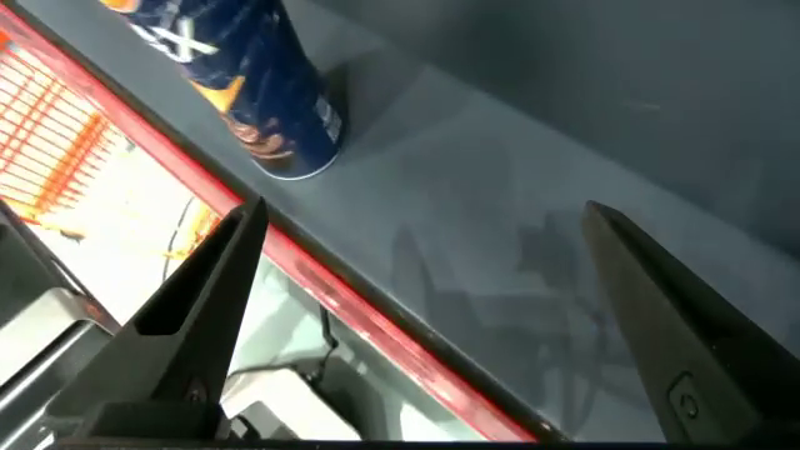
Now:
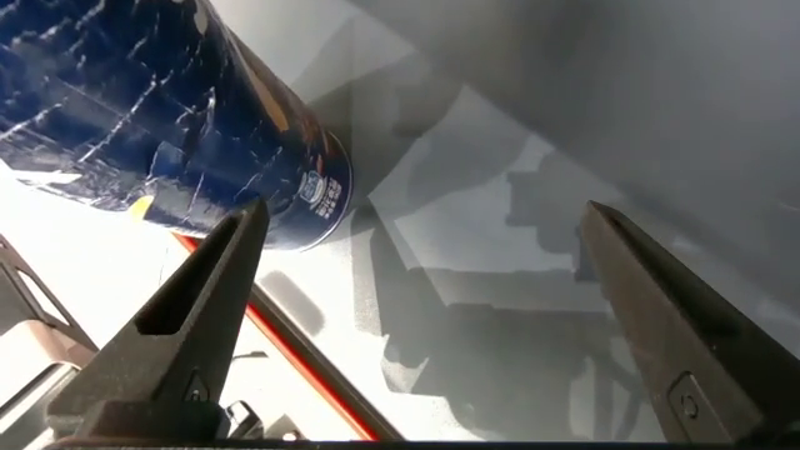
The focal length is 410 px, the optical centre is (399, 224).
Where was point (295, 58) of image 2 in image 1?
hidden
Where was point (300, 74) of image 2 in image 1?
hidden
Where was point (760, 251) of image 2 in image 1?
[616, 142]
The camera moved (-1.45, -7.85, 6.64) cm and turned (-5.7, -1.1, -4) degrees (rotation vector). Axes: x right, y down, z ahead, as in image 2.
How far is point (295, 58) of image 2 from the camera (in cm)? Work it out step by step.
Same point in image 1: hidden, so can't triangulate
Depth by eye ≈ 23.7 cm
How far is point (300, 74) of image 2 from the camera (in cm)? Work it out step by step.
Same point in image 1: hidden, so can't triangulate
Depth by eye ≈ 23.4 cm
